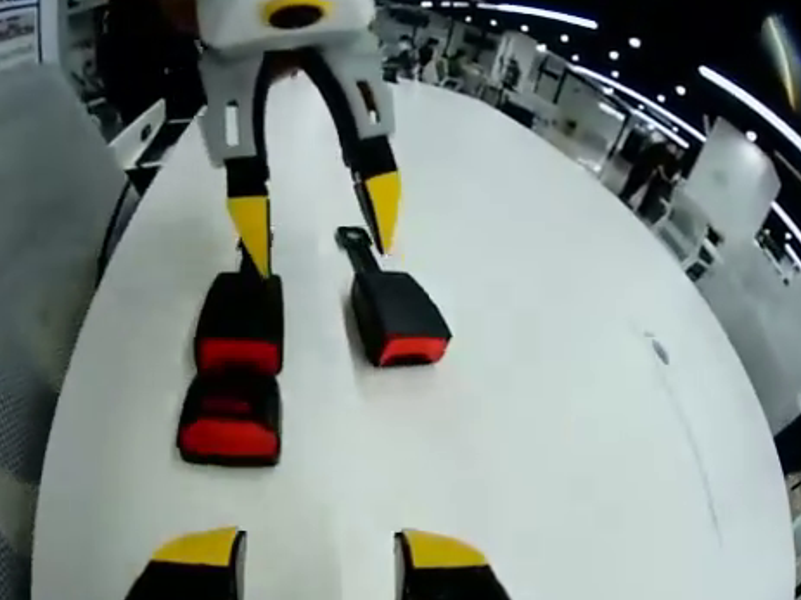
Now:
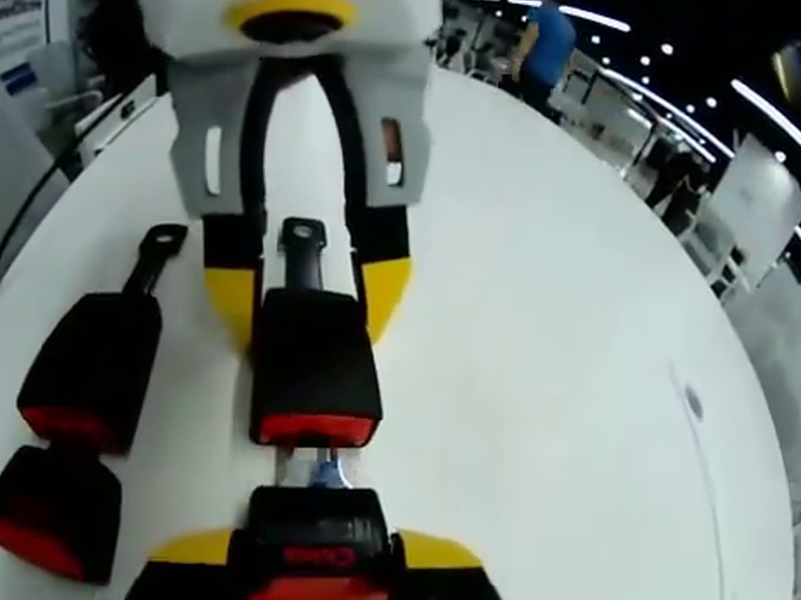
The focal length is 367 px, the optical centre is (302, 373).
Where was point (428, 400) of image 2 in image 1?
[461, 337]
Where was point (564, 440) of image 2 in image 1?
[555, 363]
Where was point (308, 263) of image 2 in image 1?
[366, 253]
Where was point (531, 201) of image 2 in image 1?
[511, 199]
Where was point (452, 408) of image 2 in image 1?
[477, 342]
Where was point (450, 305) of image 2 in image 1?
[463, 278]
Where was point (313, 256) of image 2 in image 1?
[368, 248]
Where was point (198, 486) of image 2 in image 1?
[330, 395]
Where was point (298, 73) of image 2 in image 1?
moved
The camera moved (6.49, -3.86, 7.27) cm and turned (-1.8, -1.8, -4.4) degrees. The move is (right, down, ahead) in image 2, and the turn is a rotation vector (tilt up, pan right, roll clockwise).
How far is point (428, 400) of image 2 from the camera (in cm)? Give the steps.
Same point in image 1: (461, 337)
Lens distortion: too large to triangulate
Estimated depth ≈ 17.4 cm
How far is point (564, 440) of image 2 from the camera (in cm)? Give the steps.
Same point in image 1: (555, 363)
Lens distortion: too large to triangulate
Estimated depth ≈ 17.0 cm
